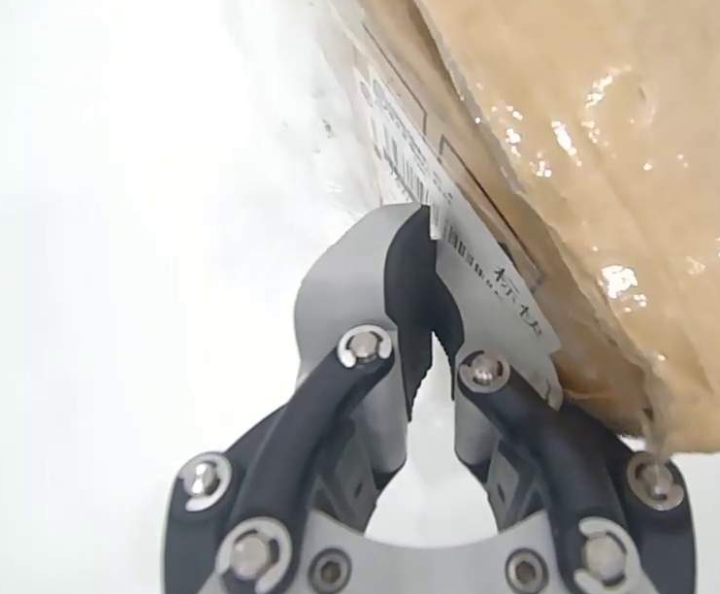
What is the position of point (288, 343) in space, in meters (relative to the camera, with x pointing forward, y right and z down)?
(0.243, -0.035, 0.022)

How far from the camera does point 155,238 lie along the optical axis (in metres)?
0.262

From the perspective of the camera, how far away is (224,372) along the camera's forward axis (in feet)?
0.803

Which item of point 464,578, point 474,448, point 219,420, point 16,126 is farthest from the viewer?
point 16,126

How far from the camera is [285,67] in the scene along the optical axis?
269mm

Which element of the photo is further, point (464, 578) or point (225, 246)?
point (225, 246)

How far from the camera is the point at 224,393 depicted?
243mm

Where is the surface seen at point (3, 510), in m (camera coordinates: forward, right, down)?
(0.248, -0.171, 0.102)

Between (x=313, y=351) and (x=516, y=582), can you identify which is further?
(x=313, y=351)

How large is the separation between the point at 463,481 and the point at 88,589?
0.179 m

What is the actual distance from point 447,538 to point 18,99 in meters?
0.344

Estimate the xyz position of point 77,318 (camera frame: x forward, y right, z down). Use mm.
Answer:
(260, -145, 11)

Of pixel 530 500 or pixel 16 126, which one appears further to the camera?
pixel 16 126

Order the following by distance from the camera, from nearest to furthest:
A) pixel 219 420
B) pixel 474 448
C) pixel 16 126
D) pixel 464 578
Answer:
1. pixel 464 578
2. pixel 474 448
3. pixel 219 420
4. pixel 16 126

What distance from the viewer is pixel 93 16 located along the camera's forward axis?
296mm

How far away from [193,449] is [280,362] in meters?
0.057

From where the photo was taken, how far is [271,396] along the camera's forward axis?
0.787ft

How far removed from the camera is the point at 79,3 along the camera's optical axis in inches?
11.79

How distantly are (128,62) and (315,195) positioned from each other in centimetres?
15.0

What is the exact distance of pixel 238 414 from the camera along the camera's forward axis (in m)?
0.241

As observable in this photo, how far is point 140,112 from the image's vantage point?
0.277 metres

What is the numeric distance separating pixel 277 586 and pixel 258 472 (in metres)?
0.017

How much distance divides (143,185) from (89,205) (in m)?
0.031
